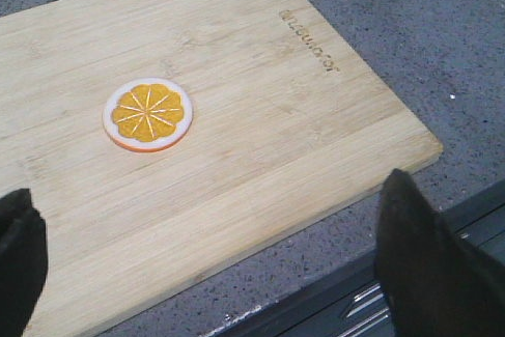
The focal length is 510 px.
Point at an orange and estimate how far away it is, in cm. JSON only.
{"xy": [147, 113], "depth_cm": 32.8}
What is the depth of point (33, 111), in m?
0.33
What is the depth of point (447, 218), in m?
0.32
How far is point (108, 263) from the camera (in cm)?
27.2
